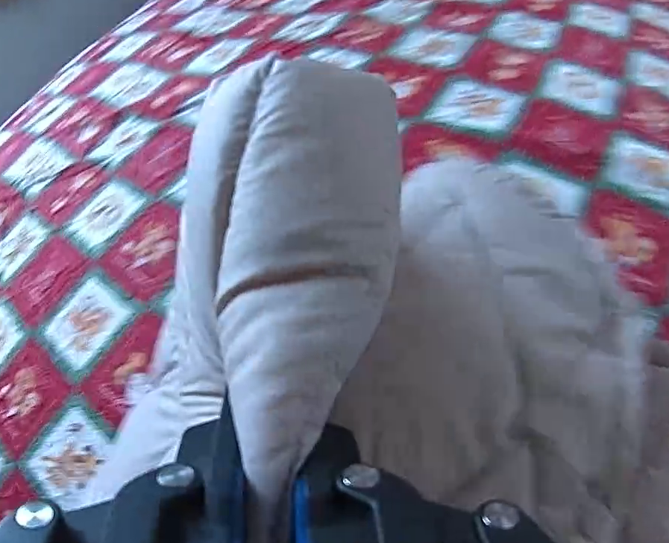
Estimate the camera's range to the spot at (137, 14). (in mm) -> Roughly 825 millimetres
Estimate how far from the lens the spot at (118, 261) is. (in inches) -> Roughly 17 inches
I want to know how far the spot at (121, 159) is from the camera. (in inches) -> Roughly 20 inches
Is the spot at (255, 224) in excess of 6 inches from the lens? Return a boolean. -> False
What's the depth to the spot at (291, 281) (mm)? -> Roughly 103 millimetres
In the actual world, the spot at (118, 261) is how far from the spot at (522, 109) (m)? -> Roughly 0.44 metres
